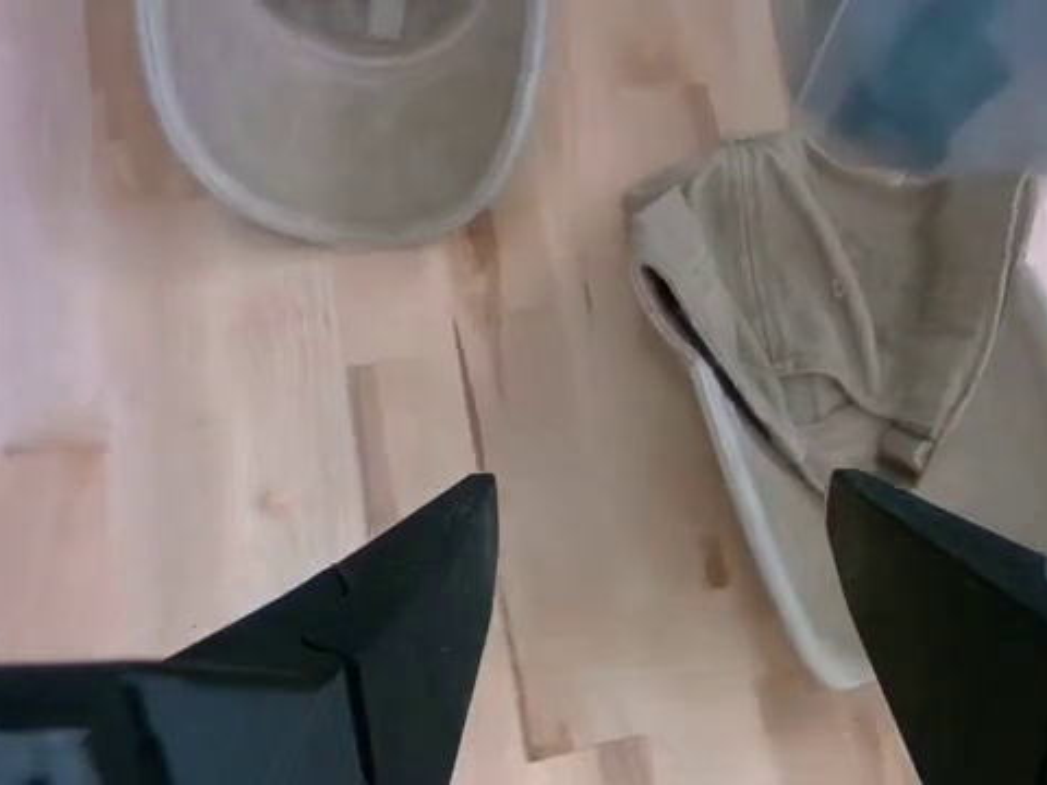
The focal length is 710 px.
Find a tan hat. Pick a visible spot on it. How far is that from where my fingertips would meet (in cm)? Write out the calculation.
Where the fingertips would meet: pixel (680, 514), depth ≈ 10.9 cm
Tan hat: pixel (345, 105), depth ≈ 29.6 cm
Ahead = object depth − fingertip depth = 29.6 − 10.9 = 18.7 cm
Right of the fingertips ≈ -12.3 cm
Down from the fingertips ≈ -14.0 cm
Distance = √(ahead² + right² + down²) = √(18.7² + (-12.3)² + (-14.0)²) = 26.4 cm
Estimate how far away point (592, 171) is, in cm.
31.6
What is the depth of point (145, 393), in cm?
26.6
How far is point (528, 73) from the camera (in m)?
0.258
